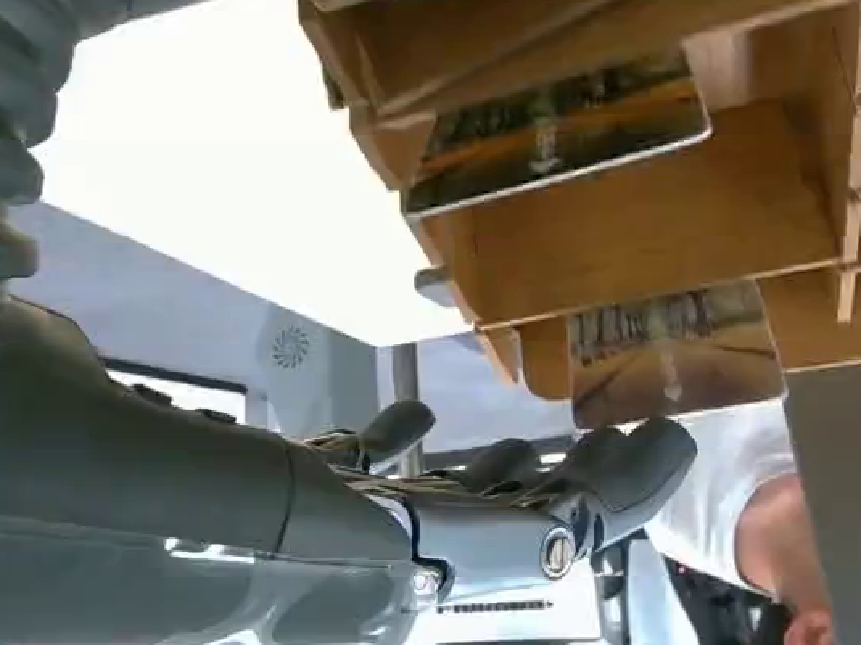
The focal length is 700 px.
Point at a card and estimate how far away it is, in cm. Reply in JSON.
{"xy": [617, 116], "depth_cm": 12.5}
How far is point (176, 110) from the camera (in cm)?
29.6
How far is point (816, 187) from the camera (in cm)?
18.5
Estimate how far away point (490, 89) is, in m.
0.15
